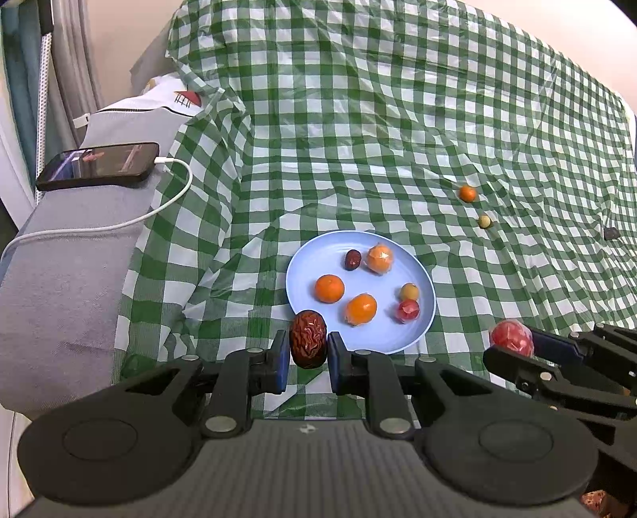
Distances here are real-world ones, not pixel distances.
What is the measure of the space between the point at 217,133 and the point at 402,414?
0.49 m

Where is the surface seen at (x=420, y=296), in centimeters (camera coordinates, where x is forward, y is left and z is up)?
(38.3, -15.1, -4.2)

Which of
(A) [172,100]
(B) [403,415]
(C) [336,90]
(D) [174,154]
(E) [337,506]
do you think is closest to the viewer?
(E) [337,506]

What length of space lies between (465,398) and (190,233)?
0.33m

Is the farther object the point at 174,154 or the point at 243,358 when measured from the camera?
the point at 174,154

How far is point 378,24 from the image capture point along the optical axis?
0.49 meters

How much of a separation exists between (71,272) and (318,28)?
63.3 centimetres

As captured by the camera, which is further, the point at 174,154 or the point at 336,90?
the point at 336,90

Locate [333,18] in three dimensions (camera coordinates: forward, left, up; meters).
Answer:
(0.484, -0.053, 0.547)

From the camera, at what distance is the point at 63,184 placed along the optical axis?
24.0 cm

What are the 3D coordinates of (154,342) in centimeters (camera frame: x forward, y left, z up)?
(20.2, 12.0, -6.0)

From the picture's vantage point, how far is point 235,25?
46.2cm

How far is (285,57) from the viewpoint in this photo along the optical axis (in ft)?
1.73

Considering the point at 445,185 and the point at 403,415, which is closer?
the point at 403,415

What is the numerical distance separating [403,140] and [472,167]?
179mm

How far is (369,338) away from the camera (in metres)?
0.35

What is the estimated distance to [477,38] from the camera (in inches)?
19.49

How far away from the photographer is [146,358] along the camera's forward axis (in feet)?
0.62

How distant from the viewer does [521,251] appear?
1.552 ft

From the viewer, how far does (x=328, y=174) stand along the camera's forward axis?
1.865 ft

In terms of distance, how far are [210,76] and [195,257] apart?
470mm

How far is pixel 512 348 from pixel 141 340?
0.26 meters

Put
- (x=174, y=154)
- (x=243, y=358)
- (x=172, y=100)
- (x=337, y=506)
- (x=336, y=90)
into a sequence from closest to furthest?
(x=337, y=506), (x=243, y=358), (x=174, y=154), (x=172, y=100), (x=336, y=90)
